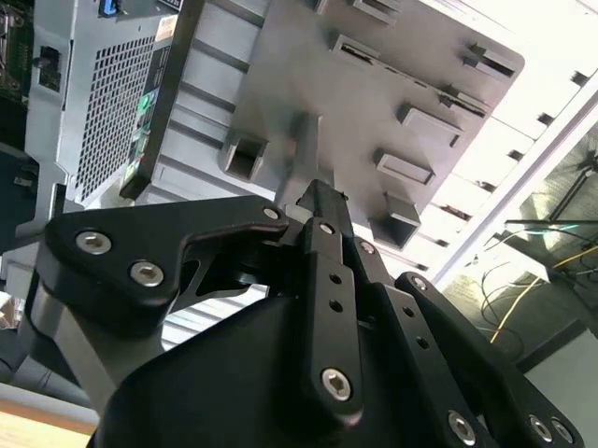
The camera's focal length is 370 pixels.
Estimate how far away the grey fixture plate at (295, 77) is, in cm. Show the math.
Physical span ~ 21.5 cm
Edges: (257, 42), (467, 145)
Apparent span = sqrt((467 - 257)**2 + (145 - 42)**2) = 234 px
Distance from the camera = focal length * physical span / apparent span = 370 * 21.5 / 234 = 34.0 cm
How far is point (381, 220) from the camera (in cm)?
39.9
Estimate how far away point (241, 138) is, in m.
0.344
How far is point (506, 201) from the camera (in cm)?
39.2
